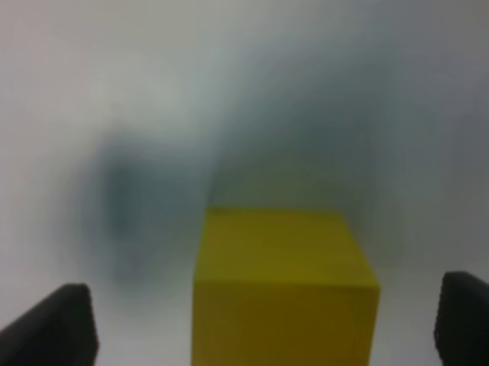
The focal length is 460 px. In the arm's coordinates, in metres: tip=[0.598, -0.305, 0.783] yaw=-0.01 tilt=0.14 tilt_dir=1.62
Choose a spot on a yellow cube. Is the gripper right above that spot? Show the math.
Yellow cube: pixel (283, 290)
Where the gripper would land: (255, 299)
Gap right in the picture ~ 0.005 m
Gap up in the picture ~ 0.013 m
Picture right, in the arm's axes = (cos(yaw), sin(yaw)) = (cos(-0.01), sin(-0.01)) = (1.000, -0.010)
Picture up, in the arm's axes = (-sin(yaw), cos(yaw)) = (0.010, 1.000)
Move = gap right * picture right + gap up * picture up = 0.005 * (1.000, -0.010) + 0.013 * (0.010, 1.000) = (0.005, 0.013) m
Target = tip + move = (0.598, -0.305) + (0.005, 0.013) = (0.603, -0.292) m
Distance to move = sqrt(0.005**2 + 0.013**2) = 0.014 m
Lined up (within 0.02 m)? 0.014 < 0.02, so yes
